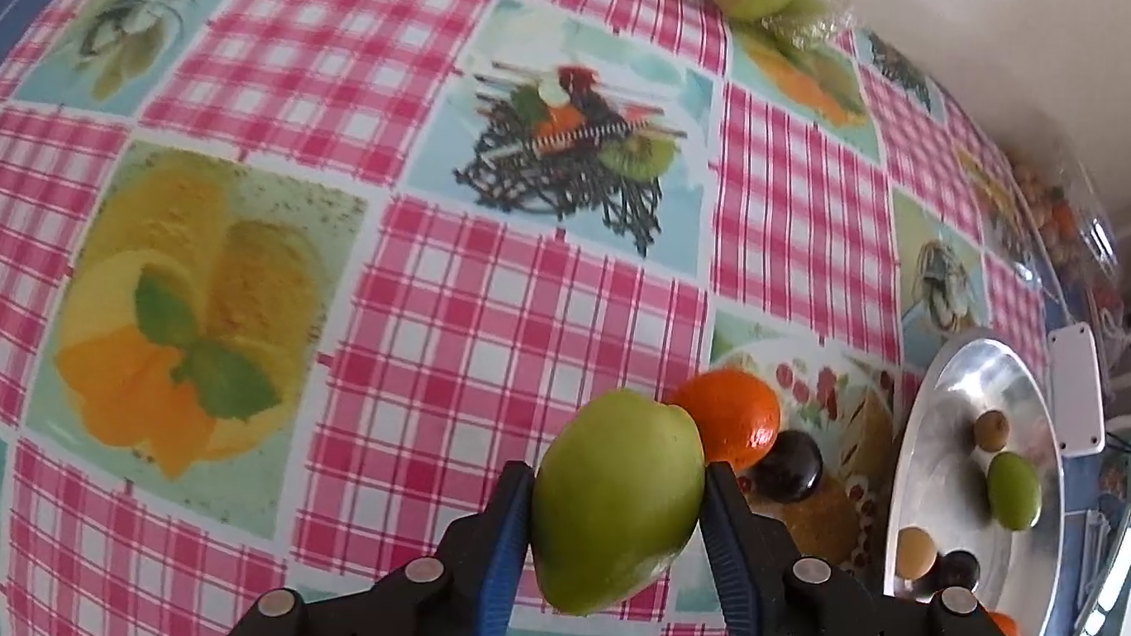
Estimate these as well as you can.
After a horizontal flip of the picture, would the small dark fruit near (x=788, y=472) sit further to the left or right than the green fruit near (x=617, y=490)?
left

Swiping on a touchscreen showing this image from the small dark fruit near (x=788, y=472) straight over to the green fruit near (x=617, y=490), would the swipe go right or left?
left

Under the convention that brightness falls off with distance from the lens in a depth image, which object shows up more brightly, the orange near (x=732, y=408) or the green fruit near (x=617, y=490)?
the green fruit

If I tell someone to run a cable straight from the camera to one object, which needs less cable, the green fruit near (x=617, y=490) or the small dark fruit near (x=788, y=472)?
the green fruit

